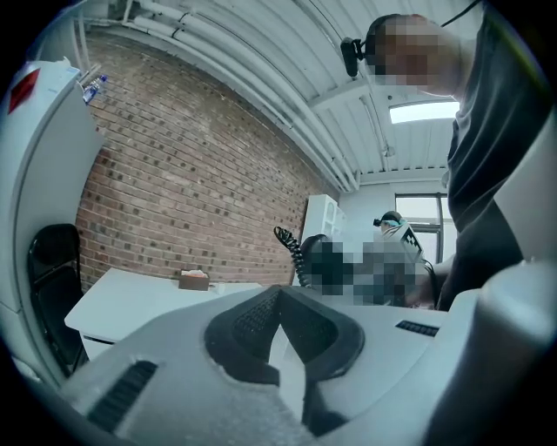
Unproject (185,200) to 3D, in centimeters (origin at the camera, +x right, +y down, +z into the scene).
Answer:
(-67.6, -15.5, 83.4)

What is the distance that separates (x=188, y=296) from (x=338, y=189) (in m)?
3.02

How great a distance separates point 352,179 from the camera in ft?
6.81

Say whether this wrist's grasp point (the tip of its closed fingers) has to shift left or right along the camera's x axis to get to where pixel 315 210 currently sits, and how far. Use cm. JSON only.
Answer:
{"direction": "right", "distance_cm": 46.8}

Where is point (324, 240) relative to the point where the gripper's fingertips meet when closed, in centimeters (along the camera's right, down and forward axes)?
(5.4, -2.8, 6.4)

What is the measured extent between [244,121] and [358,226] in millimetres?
2492

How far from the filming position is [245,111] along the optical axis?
1.11 m

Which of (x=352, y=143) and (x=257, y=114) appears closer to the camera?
(x=257, y=114)

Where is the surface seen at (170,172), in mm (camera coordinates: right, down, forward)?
(-765, -353, 737)

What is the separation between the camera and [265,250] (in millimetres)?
1378

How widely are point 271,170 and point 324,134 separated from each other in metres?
0.78

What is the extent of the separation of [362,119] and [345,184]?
3.858 ft

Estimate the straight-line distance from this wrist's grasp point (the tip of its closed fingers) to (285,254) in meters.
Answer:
1.52

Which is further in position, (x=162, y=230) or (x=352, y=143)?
(x=352, y=143)

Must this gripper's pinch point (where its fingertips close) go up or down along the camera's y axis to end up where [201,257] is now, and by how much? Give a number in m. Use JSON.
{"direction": "down", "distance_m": 0.224}

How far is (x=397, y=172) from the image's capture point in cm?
197.4

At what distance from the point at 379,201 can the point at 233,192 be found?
258.2cm

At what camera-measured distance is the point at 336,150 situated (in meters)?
1.57

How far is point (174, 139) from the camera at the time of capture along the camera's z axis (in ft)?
2.36

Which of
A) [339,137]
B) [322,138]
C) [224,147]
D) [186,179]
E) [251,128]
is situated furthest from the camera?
[339,137]

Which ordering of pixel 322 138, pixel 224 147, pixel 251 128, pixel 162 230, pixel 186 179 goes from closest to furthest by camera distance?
1. pixel 162 230
2. pixel 186 179
3. pixel 224 147
4. pixel 251 128
5. pixel 322 138

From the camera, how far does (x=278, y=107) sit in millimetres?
1171

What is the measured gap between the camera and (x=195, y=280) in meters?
0.75

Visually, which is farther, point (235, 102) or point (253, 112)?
point (253, 112)

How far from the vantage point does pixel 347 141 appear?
1.76 meters

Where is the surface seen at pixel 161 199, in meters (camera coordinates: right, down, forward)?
(-0.799, -0.151, 0.713)

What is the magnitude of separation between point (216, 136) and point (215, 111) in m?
0.26
